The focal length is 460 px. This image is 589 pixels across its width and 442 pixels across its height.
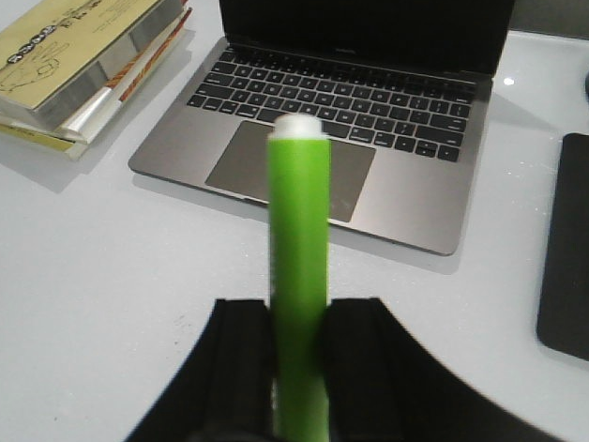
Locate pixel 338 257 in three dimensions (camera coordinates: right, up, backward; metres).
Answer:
(0.035, -0.029, -0.371)

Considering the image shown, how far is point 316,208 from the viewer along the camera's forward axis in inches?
4.13

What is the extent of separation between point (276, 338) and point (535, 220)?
0.33 metres

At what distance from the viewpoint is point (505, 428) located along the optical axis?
0.231 ft

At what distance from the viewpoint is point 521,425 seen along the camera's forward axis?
0.07 metres

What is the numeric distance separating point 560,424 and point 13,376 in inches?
14.64

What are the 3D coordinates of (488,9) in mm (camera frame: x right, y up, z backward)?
(172, 188, -412)

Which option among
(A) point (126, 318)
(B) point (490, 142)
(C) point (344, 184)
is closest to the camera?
(A) point (126, 318)

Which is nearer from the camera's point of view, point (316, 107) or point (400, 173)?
point (400, 173)

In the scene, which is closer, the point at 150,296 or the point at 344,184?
the point at 150,296

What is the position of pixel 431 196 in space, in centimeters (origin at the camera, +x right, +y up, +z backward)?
(11.4, 2.0, -38.4)

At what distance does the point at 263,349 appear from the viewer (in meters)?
0.10

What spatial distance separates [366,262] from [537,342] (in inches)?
5.05

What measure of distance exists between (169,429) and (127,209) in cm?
37.2

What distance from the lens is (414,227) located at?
36.9 centimetres

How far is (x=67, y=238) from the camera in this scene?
0.41m

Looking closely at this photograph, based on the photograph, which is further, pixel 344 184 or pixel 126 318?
pixel 344 184

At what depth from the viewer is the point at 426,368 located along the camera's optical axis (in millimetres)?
87

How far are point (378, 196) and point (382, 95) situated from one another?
0.409 ft

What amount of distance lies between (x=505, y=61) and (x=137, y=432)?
1.694ft

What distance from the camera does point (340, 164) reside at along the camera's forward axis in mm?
411

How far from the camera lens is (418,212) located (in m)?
0.38

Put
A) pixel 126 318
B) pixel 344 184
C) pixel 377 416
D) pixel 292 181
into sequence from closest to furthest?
pixel 377 416 → pixel 292 181 → pixel 126 318 → pixel 344 184
